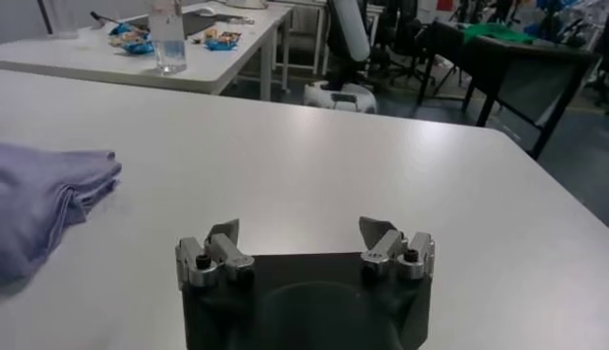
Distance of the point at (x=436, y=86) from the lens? roughly 358 cm
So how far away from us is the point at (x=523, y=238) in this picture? roughly 36 cm
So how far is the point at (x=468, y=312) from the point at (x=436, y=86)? roughly 375 cm
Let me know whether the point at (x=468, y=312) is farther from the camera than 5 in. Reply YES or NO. YES
